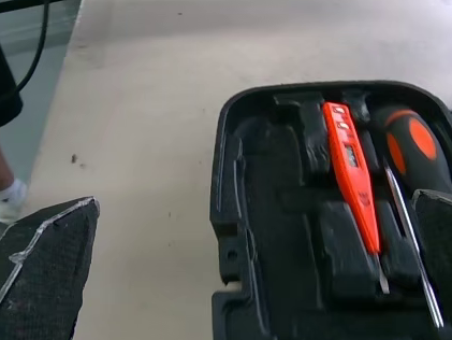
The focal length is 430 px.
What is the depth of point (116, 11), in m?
0.392
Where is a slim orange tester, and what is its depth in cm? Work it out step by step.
Position in the image: (354, 188)
Edge pixels: (337, 182), (368, 174)
Size in pixels = √((368 - 337)² + (182 - 174)²) = 32 px
Physical size ≈ 1.7 cm
Depth = focal length · physical size / size in pixels = 430 · 1.7 / 32 = 22.8 cm
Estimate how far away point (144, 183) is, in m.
0.255
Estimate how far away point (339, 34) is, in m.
0.336
